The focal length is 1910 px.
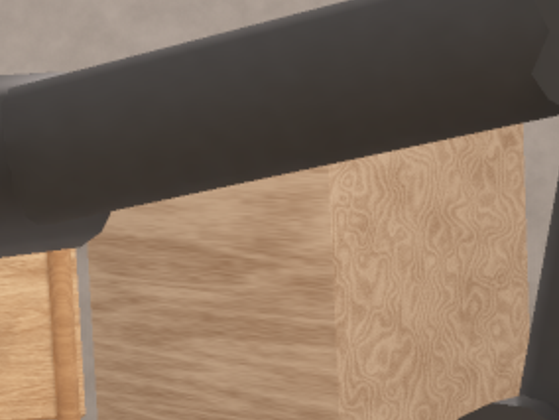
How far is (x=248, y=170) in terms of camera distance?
2.670ft

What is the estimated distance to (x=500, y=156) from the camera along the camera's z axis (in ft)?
9.566

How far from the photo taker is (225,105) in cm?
79.8

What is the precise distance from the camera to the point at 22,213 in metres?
0.854

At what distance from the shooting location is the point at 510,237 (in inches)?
115.61

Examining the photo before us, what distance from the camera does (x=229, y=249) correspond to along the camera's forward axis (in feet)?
9.321

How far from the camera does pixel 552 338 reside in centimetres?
77.2

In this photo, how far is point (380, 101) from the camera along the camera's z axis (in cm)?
77.4
